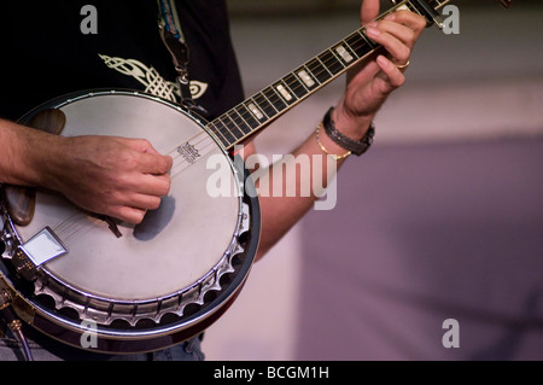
How much is the width of the leather bracelet at 346,140 (feet)? Tell me briefly.
0.2 feet, roughly.
Along the viewing direction, how far away is the leather bracelet at 346,140 (feet)? Tell me briefly.
4.2 feet.
